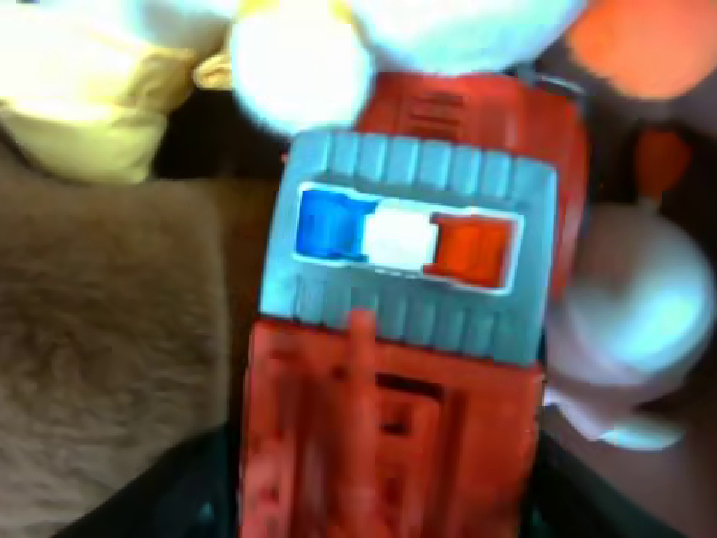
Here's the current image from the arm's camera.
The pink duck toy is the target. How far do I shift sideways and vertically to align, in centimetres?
right 5.9 cm, then up 1.4 cm
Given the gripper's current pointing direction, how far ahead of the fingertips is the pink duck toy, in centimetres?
2.2 cm
